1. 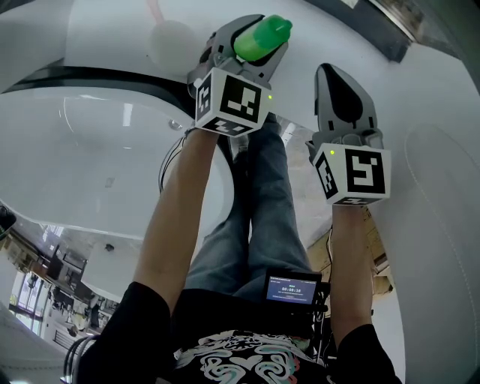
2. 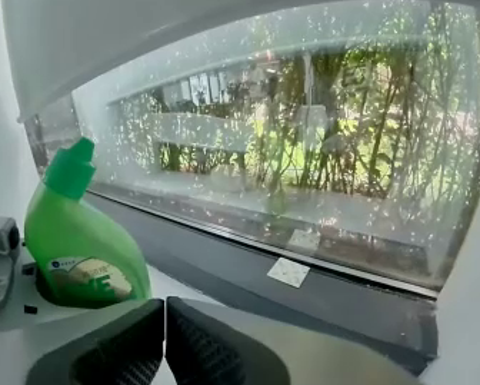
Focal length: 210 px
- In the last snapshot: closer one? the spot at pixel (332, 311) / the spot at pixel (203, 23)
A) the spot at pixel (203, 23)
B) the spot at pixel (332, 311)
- A
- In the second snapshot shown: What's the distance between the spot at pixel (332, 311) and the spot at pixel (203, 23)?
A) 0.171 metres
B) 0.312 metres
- B
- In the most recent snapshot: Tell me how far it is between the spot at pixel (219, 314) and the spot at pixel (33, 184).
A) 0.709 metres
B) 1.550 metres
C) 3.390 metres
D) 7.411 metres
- A
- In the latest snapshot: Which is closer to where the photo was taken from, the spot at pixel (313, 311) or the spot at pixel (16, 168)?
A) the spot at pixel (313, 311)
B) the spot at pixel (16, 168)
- A
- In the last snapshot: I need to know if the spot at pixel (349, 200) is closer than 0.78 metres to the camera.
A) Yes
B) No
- A
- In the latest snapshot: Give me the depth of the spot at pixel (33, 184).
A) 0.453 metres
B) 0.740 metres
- A
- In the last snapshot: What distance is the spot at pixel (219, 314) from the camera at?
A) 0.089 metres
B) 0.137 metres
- A
